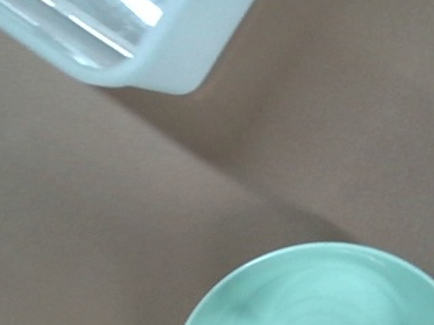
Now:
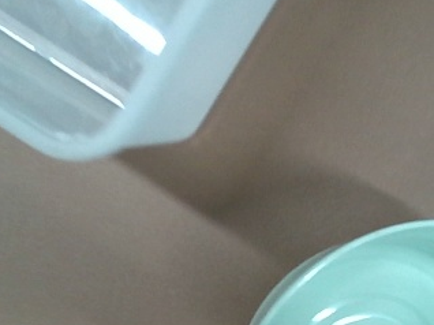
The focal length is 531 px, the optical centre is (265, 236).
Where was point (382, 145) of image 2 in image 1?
[365, 102]
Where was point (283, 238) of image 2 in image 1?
[275, 184]
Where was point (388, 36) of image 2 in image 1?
[372, 4]
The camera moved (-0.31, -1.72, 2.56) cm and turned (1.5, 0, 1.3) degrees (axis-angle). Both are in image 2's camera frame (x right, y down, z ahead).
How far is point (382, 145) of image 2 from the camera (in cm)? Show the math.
Same point in image 1: (365, 102)
Lens distortion: small
Without the rotation = (365, 102) rotated by (-1.5, 0, -1.3) degrees = (361, 114)
Disparity in y = 114 - 145 = -31 px
Pixels from centre = 114 - 236 = -122 px
Depth = (focal length * move down - pixels from centre * move ahead) / disparity = (531 * (-1.72) - (-122) * 2.56) / (-31) = (-913.32 - (-312.32)) / (-31) = -601 / (-31) = 19.4 cm
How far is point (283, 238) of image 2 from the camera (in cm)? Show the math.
Same point in image 1: (275, 184)
Lens distortion: small
Without the rotation = (275, 184) rotated by (-1.5, 0, -1.3) degrees = (274, 198)
Disparity in y = 198 - 238 = -40 px
Pixels from centre = 198 - 236 = -38 px
Depth = (focal length * move down - pixels from centre * move ahead) / disparity = (531 * (-1.72) - (-38) * 2.56) / (-40) = (-913.32 - (-97.28)) / (-40) = -816.04 / (-40) = 20.4 cm
